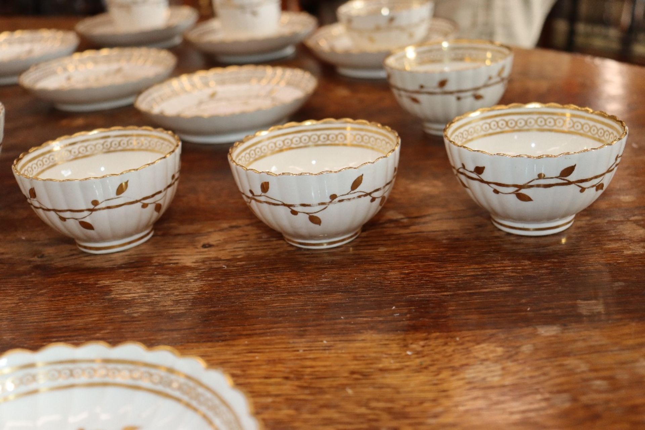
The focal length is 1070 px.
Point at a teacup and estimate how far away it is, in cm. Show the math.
Pixel: (535, 162)
Opposite edges: (451, 163), (620, 158)
Size in pixels = √((620 − 451)² + (163 − 158)²) = 169 px
True size ≈ 8.9 cm
Depth = focal length × true size / size in pixels = 1070 × 8.9 / 169 = 56.3 cm
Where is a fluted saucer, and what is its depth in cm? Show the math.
Pixel: (362, 58)
Opposite edges: (316, 54), (455, 33)
Size in pixels = √((455 − 316)² + (54 − 33)²) = 141 px
True size ≈ 11.5 cm
Depth = focal length × true size / size in pixels = 1070 × 11.5 / 141 = 87.3 cm
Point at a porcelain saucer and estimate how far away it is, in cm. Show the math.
Pixel: (227, 100)
Opposite edges: (137, 108), (314, 88)
Size in pixels = √((314 − 137)² + (108 − 88)²) = 178 px
True size ≈ 13.2 cm
Depth = focal length × true size / size in pixels = 1070 × 13.2 / 178 = 79.3 cm
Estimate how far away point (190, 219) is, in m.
0.62
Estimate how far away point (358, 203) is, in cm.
56.0
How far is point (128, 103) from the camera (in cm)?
83.9
